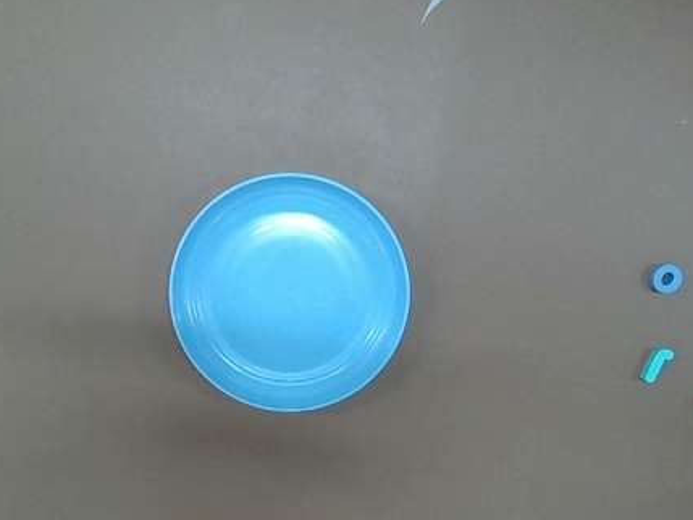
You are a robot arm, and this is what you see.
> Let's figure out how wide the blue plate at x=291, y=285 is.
19.7 centimetres
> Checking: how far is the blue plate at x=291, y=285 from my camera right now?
53.0 centimetres
